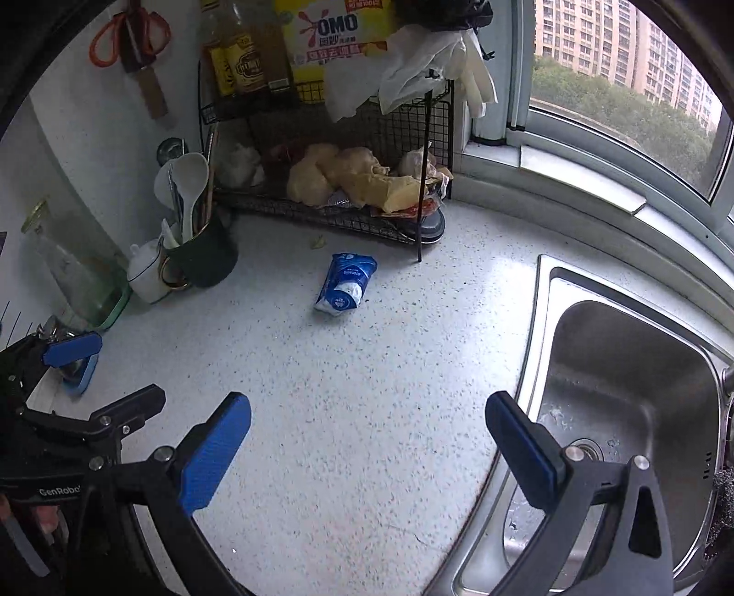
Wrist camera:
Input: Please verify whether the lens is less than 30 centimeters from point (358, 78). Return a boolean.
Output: True
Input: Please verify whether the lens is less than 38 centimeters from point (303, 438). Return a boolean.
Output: True
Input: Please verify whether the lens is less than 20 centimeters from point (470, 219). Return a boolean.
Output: False
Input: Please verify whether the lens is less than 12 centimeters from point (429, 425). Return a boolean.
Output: False
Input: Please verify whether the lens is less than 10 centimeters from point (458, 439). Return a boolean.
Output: False
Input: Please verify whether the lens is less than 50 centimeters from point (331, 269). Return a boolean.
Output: True
